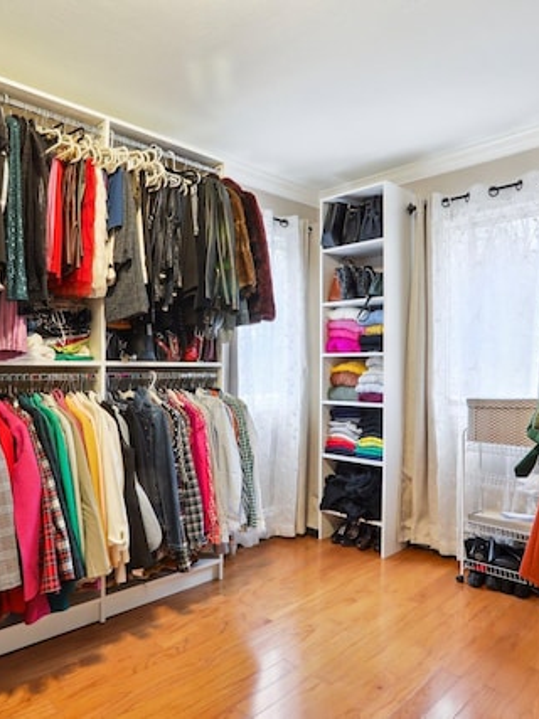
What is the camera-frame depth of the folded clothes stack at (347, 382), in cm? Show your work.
Edge pixels: (347, 360), (347, 400)
Actual size across the view: about 25.6 cm
Size in the image = 400 - 360 = 40 px
Focal length: about 560 px
Distance from the camera = focal length * actual size / size in the image = 560 * 25.6 / 40 = 358.4 cm
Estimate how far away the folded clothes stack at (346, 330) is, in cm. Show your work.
Edge pixels: (343, 307), (343, 353)
Actual size across the view: about 29.0 cm
Size in the image = 353 - 307 = 46 px
Distance from the camera = focal length * actual size / size in the image = 560 * 29.0 / 46 = 353.0 cm
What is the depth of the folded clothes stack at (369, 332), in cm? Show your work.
Edge pixels: (370, 307), (370, 352)
Actual size across the view: about 27.1 cm
Size in the image = 352 - 307 = 45 px
Distance from the camera = focal length * actual size / size in the image = 560 * 27.1 / 45 = 337.2 cm
